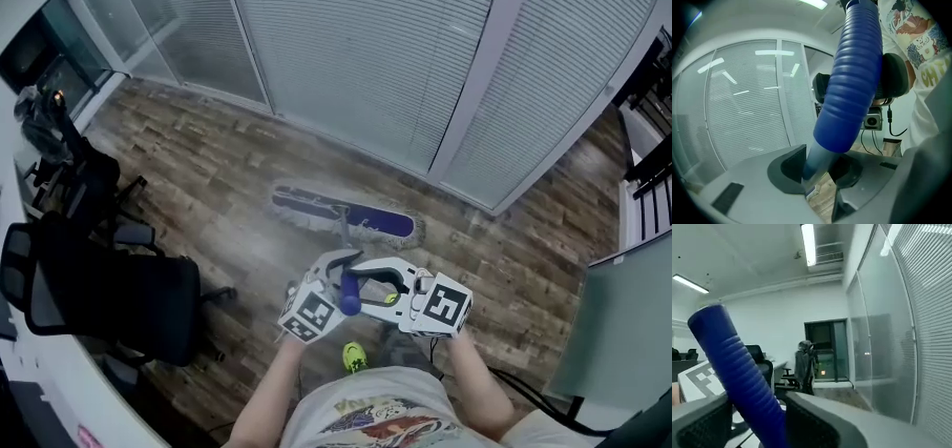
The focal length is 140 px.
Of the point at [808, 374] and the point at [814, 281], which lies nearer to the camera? point at [808, 374]
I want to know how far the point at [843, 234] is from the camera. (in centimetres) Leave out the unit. 294
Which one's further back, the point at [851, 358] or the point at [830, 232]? point at [851, 358]
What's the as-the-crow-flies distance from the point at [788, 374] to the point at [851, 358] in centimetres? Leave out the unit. 198
